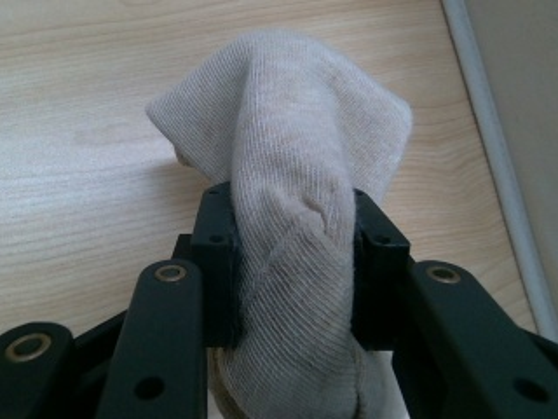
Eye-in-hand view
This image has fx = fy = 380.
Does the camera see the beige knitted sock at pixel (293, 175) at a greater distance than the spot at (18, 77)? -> No
